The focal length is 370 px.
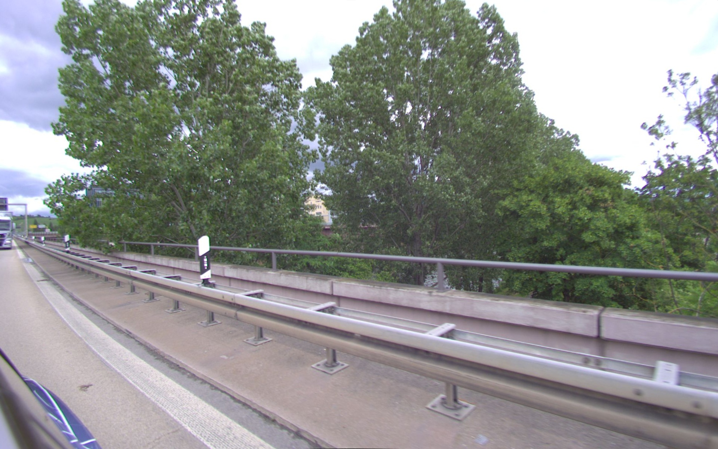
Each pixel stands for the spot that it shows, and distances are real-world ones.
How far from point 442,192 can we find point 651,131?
12.3m

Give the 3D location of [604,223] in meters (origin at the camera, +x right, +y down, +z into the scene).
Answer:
(11.42, 0.03, 16.97)

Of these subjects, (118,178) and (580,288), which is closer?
(118,178)

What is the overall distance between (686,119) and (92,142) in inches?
648

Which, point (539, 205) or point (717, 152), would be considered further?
point (539, 205)

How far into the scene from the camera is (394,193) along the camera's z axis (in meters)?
25.0

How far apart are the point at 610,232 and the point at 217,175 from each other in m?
16.8

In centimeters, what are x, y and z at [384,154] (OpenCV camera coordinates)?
(180, -378, 2121)

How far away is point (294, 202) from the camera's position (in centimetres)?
1816

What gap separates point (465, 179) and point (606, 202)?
6803 millimetres

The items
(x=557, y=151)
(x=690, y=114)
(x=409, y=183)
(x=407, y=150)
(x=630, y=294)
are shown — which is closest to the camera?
(x=690, y=114)

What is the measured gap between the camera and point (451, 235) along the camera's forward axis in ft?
92.0

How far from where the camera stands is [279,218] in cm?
1432

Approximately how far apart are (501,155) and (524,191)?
2.63 meters

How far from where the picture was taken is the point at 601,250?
21.9 m

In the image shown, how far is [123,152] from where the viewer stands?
13734mm

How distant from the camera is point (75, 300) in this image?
824 centimetres

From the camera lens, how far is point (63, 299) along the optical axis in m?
8.37

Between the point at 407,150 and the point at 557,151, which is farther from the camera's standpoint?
the point at 557,151

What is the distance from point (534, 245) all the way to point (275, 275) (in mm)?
14932

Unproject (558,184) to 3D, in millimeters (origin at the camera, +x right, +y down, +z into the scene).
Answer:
(10458, -1919, 18978)

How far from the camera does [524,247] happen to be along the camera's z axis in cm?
2127

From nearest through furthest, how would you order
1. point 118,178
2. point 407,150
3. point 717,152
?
point 717,152 < point 118,178 < point 407,150
